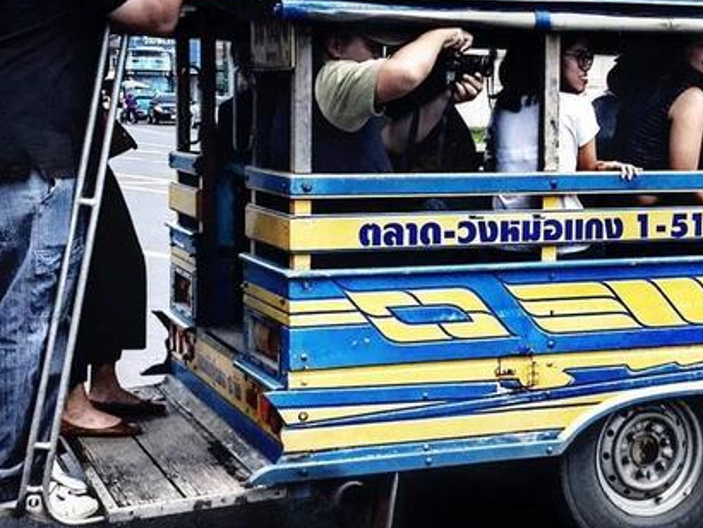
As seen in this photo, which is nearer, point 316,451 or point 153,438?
point 316,451

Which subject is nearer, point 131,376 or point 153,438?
point 153,438

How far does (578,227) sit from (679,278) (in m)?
0.40

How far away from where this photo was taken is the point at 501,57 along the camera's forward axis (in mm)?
4701

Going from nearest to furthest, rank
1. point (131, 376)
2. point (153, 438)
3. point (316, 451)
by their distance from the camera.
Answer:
1. point (316, 451)
2. point (153, 438)
3. point (131, 376)

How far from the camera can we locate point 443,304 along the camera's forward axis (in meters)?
4.17

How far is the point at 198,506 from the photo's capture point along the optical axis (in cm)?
415

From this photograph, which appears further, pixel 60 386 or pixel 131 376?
pixel 131 376

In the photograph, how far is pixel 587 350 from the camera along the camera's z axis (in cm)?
432

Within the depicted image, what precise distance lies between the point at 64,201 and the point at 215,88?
1.19 meters

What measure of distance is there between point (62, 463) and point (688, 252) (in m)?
2.09

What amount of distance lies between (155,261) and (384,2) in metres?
7.80

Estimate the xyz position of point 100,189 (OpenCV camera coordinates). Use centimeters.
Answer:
(-74, -23, 432)

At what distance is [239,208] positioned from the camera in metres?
5.29

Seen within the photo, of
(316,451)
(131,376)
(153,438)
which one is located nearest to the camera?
(316,451)

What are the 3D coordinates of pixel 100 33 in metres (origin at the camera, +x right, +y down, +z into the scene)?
(-0.75, -0.70, 4.35)

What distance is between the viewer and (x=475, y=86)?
450 cm

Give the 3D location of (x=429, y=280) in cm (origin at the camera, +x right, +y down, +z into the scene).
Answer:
(23, 5, 416)

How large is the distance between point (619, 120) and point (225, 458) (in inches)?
70.8

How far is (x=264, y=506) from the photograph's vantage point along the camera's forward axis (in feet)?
17.8

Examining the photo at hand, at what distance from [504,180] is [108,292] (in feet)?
5.16

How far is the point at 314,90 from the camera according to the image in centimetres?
421

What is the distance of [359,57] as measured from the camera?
168 inches
